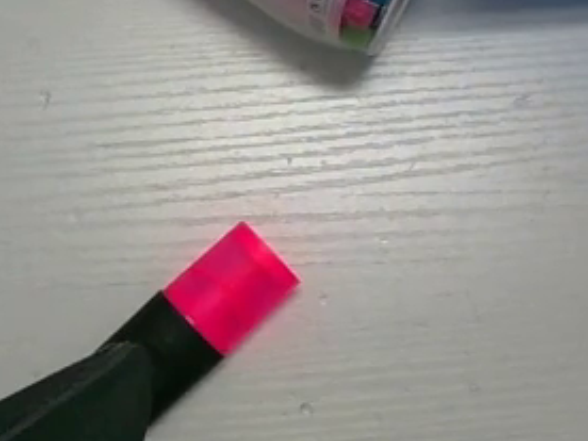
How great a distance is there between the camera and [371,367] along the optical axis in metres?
0.26

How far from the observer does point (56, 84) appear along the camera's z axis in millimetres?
270

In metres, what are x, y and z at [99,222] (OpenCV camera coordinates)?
(-0.058, 0.001, 0.265)

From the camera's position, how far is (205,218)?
0.874 ft

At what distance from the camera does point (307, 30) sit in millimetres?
251

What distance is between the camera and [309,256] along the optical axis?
0.27 metres

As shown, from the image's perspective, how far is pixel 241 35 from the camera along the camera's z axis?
274 millimetres

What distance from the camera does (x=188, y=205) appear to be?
267mm

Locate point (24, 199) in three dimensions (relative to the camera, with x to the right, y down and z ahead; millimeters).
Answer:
(-80, -6, 265)

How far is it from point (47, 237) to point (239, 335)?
0.215 ft

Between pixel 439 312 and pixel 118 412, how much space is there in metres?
0.15

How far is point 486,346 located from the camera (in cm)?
26.5

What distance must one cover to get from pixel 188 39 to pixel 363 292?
9.7 cm

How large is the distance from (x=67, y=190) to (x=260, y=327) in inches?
2.82

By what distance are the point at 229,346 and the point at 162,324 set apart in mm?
20

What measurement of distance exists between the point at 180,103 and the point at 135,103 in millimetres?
13

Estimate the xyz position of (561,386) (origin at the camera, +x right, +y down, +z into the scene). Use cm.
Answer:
(8.8, 5.5, 26.4)

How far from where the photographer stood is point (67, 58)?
271 mm
